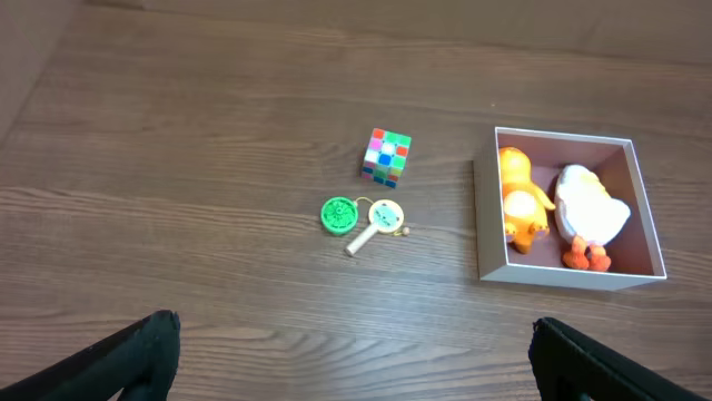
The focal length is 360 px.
Ranking the surface at x=327, y=371 and the surface at x=275, y=95 by depth, the farther comes out as the surface at x=275, y=95.
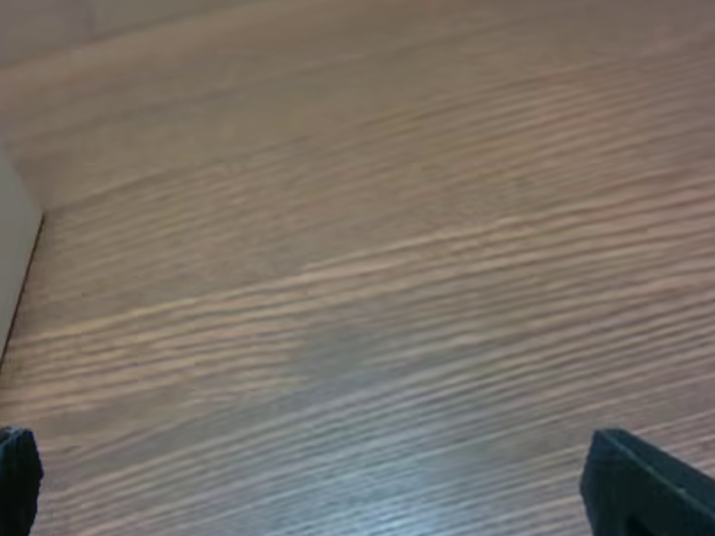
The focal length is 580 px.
Ranking the surface at x=222, y=485 and the surface at x=9, y=16 by depth, the farther comes out as the surface at x=9, y=16.
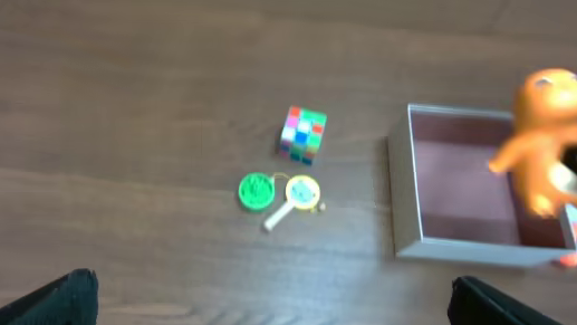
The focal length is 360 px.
Ranking the surface at x=344, y=84 and the surface at x=506, y=255 by depth, the farther comes out as the surface at x=344, y=84.
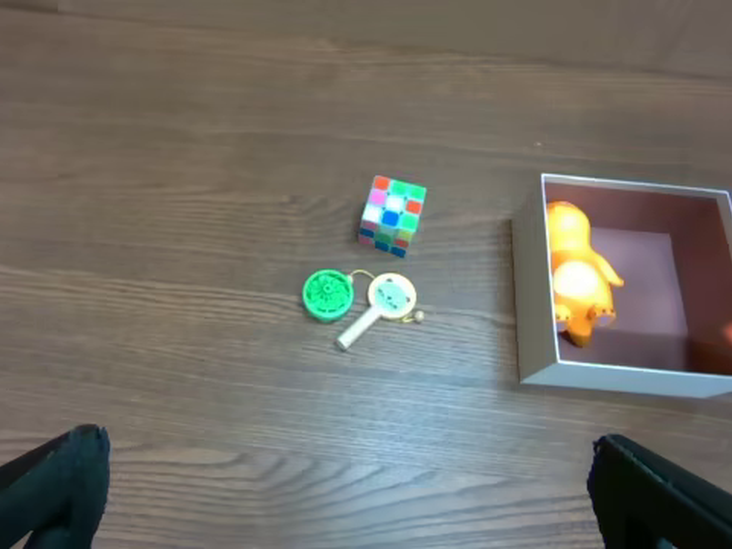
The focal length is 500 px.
Ranking the surface at x=446, y=69 and the surface at x=464, y=400 by depth, the farther comes out as the surface at x=446, y=69.
